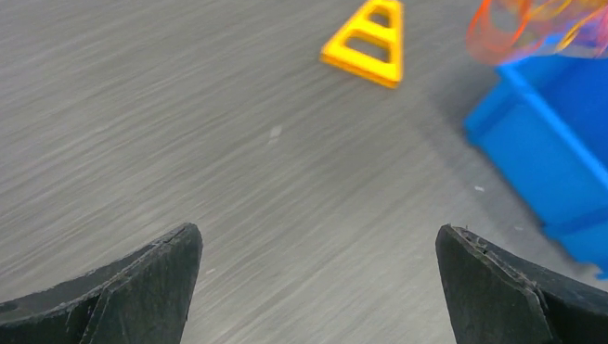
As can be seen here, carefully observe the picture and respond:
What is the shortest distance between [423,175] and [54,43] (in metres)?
0.44

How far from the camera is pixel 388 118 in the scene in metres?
0.47

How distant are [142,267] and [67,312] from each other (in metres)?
0.03

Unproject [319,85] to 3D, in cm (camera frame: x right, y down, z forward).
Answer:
(2.0, -10.2, 47.9)

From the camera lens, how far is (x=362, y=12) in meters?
0.51

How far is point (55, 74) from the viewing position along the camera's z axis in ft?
1.47

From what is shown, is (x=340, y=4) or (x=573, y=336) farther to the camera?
(x=340, y=4)

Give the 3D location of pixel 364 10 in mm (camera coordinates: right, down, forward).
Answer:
(78, -206, 512)

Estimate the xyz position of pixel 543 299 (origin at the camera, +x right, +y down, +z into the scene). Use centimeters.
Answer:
(4.8, 2.6, 7.6)

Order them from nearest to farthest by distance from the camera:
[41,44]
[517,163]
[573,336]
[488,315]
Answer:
[573,336], [488,315], [517,163], [41,44]

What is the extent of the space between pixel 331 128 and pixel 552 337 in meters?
0.40

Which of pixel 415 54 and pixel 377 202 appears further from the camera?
pixel 415 54

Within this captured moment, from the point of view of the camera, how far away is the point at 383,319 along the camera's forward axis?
0.38 meters

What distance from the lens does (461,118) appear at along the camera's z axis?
48.5cm

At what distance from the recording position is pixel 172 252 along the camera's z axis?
0.396 ft

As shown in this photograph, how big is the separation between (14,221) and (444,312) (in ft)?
1.37

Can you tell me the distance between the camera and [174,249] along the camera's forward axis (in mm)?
123

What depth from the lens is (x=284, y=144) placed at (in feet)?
1.46

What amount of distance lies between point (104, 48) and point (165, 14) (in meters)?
0.08

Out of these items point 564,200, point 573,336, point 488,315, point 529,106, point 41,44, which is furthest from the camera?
point 41,44

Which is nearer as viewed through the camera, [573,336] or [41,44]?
[573,336]

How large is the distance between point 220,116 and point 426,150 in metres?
0.24

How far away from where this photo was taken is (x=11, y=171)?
1.321 feet
